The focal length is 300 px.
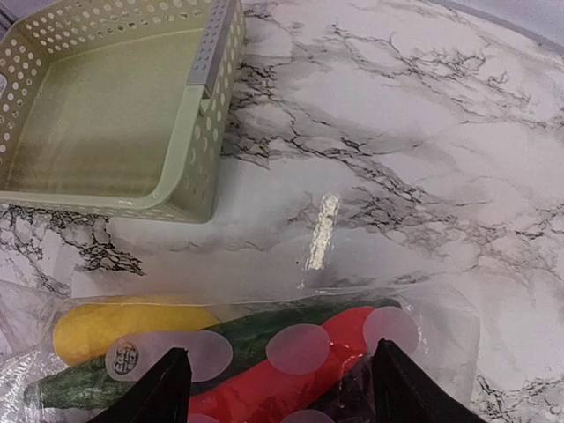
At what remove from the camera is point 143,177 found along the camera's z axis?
0.224m

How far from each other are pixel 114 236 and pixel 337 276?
172 mm

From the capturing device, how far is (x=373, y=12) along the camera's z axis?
0.783 feet

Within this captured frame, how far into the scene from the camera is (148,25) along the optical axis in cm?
24.9

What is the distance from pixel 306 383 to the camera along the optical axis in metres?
0.105

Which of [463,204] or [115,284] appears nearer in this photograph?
[463,204]

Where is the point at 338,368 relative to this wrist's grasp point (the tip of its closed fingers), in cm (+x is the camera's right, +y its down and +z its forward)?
(2.3, 1.2, 1.3)

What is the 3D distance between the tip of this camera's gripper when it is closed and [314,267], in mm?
102

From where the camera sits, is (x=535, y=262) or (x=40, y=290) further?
(x=40, y=290)

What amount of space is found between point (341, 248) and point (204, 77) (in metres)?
0.132

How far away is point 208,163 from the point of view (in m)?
0.194

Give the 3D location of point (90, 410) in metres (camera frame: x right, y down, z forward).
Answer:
(-0.096, 0.105, 0.114)

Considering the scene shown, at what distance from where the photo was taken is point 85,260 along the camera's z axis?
0.217 metres

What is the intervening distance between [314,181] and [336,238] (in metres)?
0.042

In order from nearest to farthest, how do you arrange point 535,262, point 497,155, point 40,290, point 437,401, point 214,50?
point 437,401, point 214,50, point 535,262, point 497,155, point 40,290

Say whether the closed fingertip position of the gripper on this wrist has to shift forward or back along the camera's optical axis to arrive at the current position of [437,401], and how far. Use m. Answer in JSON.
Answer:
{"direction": "back", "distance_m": 0.037}

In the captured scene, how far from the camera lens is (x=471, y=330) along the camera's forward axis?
16.6cm

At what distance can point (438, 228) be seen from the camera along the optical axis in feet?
0.612

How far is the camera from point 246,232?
0.204 meters

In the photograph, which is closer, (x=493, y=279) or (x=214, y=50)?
(x=214, y=50)

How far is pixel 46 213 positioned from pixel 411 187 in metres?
0.319

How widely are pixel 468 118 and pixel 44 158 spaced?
1.301 ft

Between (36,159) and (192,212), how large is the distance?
0.737 feet

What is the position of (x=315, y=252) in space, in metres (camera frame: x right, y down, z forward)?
(0.026, 0.028, 0.195)

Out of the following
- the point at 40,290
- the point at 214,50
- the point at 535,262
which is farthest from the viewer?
the point at 40,290

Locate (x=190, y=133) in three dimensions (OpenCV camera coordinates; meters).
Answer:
(-0.039, -0.035, 0.134)

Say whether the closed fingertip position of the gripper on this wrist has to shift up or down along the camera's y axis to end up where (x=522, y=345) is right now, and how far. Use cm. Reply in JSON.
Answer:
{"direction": "down", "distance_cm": 4.8}
